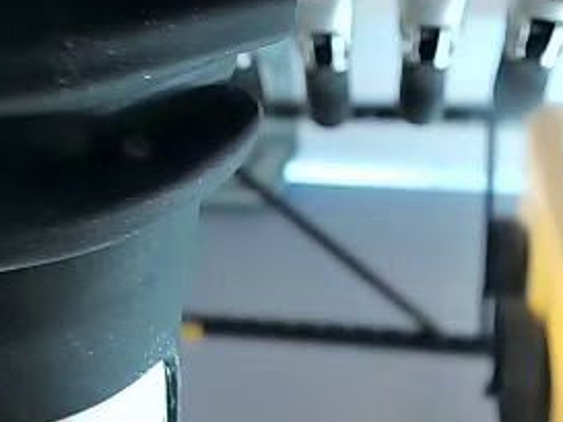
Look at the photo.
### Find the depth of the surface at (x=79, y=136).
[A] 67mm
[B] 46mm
A

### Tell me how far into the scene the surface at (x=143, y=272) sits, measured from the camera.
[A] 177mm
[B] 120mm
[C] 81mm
C

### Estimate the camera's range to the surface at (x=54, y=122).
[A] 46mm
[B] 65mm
B

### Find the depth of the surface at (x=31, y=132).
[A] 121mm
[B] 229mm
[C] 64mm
C

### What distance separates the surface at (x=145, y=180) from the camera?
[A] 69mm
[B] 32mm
A

